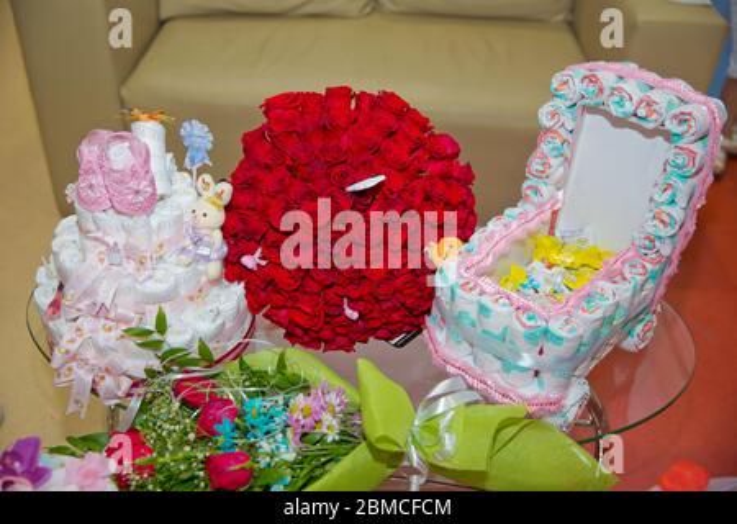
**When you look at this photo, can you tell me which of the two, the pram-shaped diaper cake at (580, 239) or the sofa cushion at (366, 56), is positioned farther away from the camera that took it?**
The sofa cushion

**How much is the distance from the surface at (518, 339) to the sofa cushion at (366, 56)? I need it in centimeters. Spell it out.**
One hundred two centimetres

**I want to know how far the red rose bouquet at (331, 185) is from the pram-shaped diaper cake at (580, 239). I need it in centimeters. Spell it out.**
Forty-four centimetres

